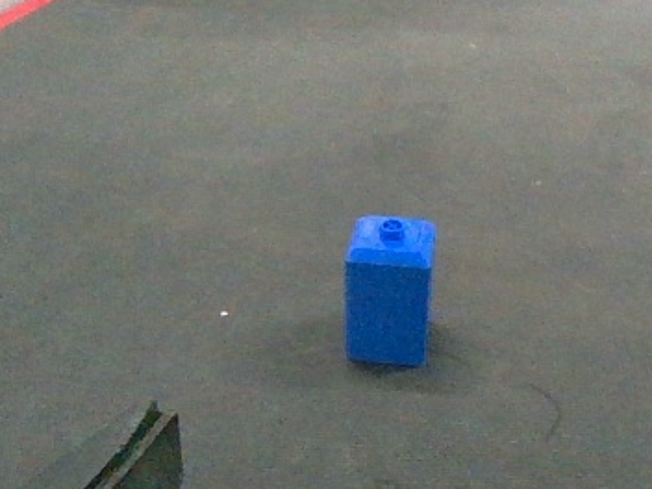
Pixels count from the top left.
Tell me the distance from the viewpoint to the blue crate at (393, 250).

Looks like 39.3 cm.

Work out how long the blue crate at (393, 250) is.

Best guess, 8.4 cm.

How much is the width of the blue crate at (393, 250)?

Probably around 4.5 cm.

